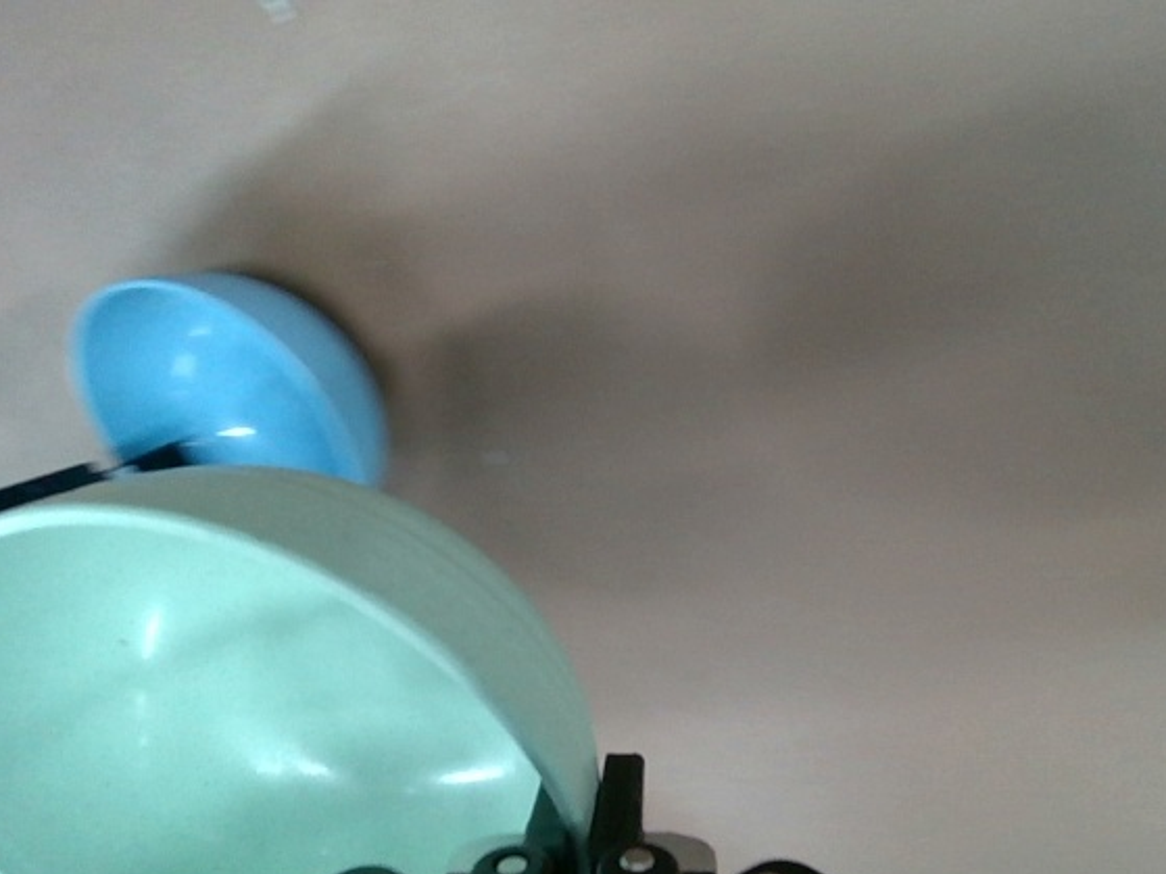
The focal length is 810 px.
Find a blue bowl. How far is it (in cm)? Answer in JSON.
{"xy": [213, 363], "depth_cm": 35.3}
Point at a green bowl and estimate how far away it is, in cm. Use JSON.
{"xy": [259, 683], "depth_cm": 20.0}
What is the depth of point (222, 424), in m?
0.37
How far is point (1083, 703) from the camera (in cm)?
34.2
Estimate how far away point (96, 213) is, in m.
0.36
